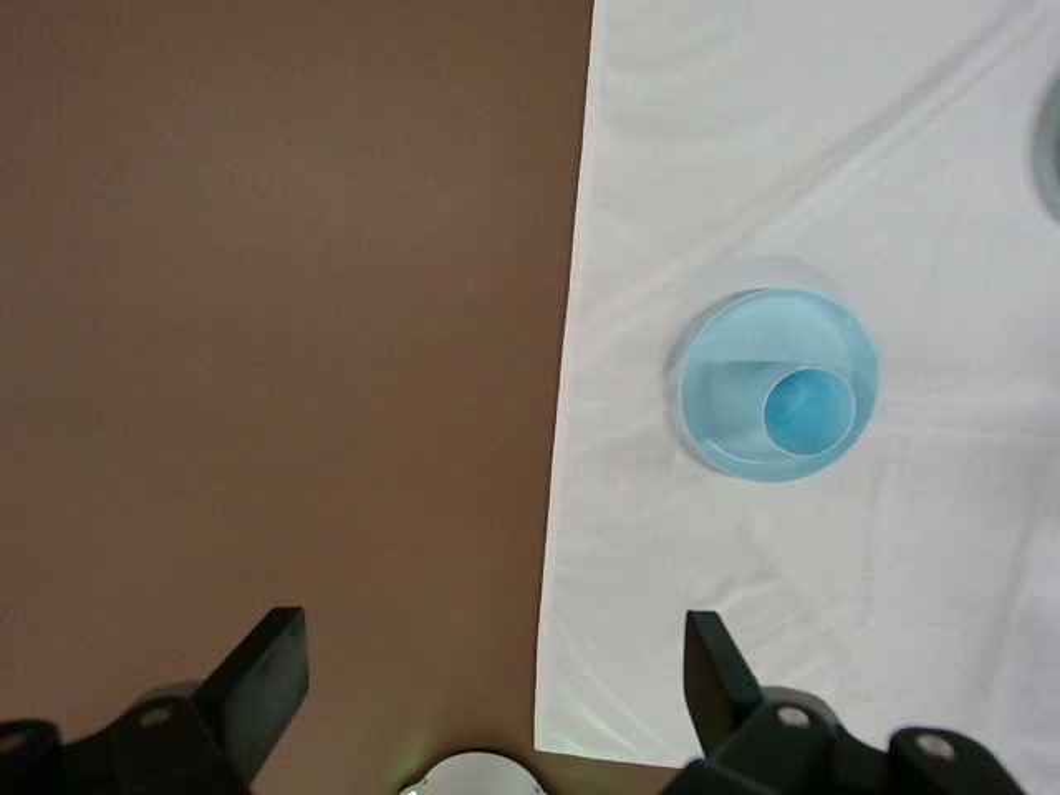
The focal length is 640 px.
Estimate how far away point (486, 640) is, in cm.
68.0
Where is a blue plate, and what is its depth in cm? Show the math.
Position in the image: (800, 327)
Endpoints: (679, 385), (876, 385)
Apparent span = 876 - 679 = 197 px
Actual span ≈ 18.5 cm
Distance = focal length * actual span / apparent span = 640 * 18.5 / 197 = 60.1 cm
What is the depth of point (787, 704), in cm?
11.0
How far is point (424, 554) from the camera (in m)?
0.658
